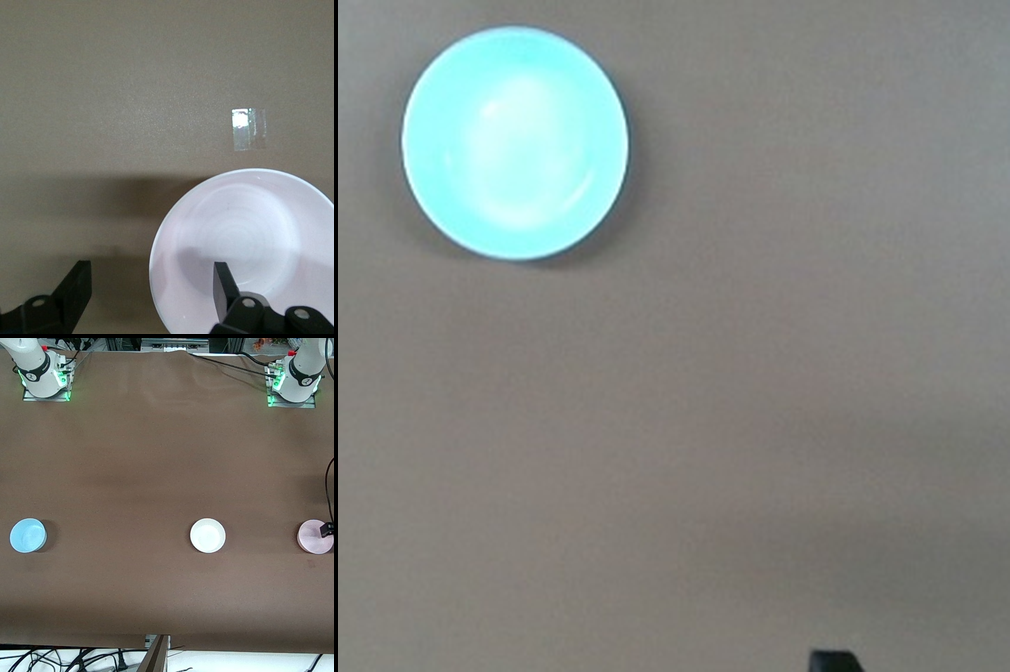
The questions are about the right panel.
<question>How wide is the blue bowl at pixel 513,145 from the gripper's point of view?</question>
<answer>~122 mm</answer>
